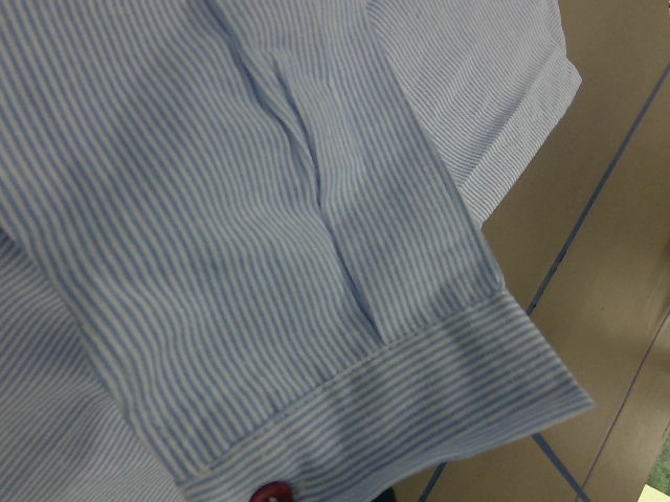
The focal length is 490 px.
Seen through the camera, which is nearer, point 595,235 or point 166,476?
point 166,476

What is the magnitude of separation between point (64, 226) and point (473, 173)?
0.23 m

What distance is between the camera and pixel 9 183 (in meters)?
0.14

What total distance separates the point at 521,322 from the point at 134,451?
16.7 centimetres

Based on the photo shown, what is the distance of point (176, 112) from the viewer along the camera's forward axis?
16.6 cm

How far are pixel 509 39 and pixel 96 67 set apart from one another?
25.2cm

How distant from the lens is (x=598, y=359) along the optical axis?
58.7cm

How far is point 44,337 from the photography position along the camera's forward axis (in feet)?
0.57

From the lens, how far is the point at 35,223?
0.14 meters

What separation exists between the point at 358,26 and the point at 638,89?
0.39m

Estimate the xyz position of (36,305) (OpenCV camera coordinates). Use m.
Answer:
(-0.105, 0.018, 0.170)

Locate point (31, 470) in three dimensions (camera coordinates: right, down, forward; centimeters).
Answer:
(-11.4, 8.1, 18.2)

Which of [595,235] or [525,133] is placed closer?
[525,133]

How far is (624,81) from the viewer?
1.469 ft

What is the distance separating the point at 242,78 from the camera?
183 mm

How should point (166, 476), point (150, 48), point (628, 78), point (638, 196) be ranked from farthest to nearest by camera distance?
point (638, 196), point (628, 78), point (166, 476), point (150, 48)

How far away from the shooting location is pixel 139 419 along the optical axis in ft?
0.47

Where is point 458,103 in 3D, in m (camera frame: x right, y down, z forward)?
(0.073, -0.090, 0.291)

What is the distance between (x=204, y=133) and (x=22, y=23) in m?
0.06

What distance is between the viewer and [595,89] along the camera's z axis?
413 mm

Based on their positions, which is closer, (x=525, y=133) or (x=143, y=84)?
(x=143, y=84)

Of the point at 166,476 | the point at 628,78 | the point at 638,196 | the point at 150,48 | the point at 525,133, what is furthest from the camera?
the point at 638,196
